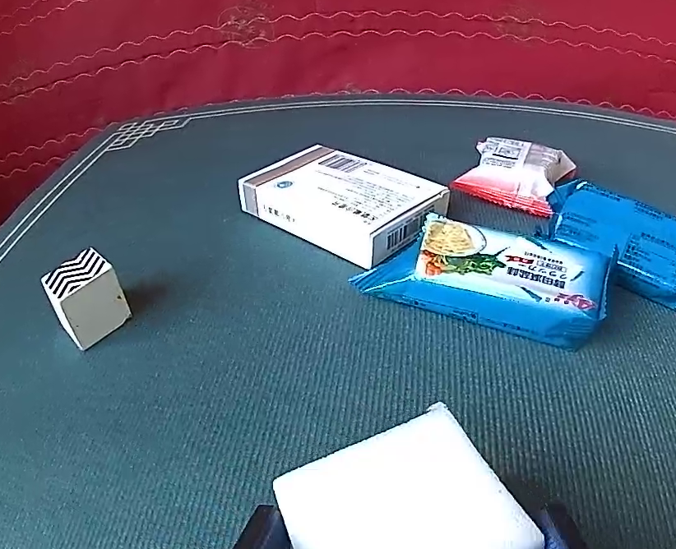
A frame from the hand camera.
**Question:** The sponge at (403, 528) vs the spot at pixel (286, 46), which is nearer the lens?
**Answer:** sponge at (403, 528)

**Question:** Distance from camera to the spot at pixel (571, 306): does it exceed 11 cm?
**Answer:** yes

